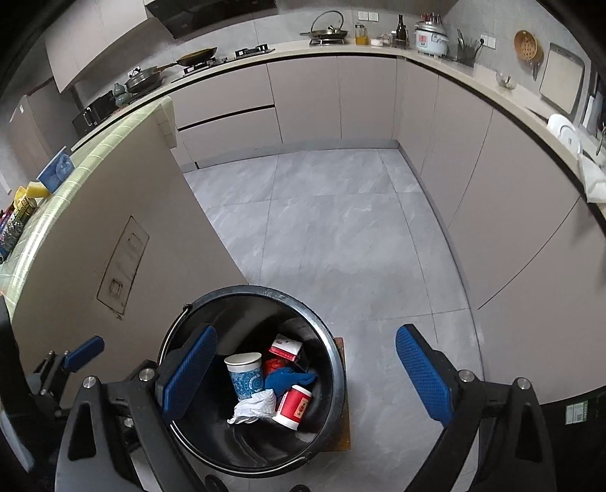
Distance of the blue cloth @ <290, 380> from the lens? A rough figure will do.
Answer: 38 centimeters
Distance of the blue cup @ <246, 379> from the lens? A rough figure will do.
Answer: 34 centimeters
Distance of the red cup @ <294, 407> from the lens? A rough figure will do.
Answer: 35 centimeters
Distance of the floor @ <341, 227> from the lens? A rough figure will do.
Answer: 120 centimeters
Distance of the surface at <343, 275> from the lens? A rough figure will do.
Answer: 105 centimeters
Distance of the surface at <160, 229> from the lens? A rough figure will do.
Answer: 47 centimeters
